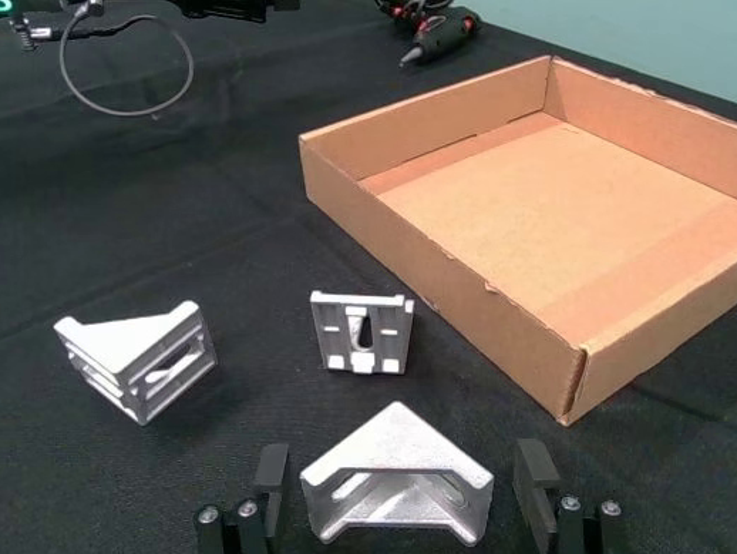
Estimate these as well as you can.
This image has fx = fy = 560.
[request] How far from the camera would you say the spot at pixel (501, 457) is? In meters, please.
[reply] 0.203
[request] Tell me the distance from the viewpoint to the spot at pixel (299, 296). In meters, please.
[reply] 0.271
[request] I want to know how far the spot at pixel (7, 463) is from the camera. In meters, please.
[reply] 0.207
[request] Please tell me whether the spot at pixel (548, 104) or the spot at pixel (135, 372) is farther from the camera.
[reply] spot at pixel (548, 104)
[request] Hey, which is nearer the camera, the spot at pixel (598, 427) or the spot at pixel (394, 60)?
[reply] spot at pixel (598, 427)
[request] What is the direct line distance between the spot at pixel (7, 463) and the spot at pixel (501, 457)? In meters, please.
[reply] 0.182
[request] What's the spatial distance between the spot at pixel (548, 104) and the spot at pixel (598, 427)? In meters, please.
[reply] 0.275
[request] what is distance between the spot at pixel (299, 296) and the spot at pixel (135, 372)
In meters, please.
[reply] 0.090
